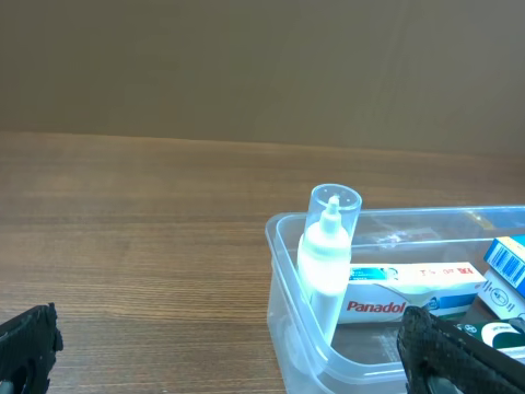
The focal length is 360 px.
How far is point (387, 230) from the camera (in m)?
0.311
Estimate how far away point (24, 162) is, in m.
0.506
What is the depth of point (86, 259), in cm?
35.0
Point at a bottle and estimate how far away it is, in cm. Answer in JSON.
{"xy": [335, 200], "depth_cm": 20.8}
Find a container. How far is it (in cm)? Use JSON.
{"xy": [420, 234], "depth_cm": 31.5}
